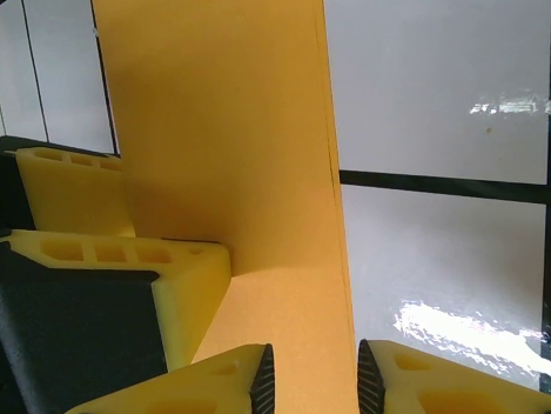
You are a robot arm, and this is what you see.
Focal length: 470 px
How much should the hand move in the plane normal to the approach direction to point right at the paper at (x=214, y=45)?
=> left 3.2 cm, then up 4.9 cm
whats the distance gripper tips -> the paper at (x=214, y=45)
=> 10.3 cm
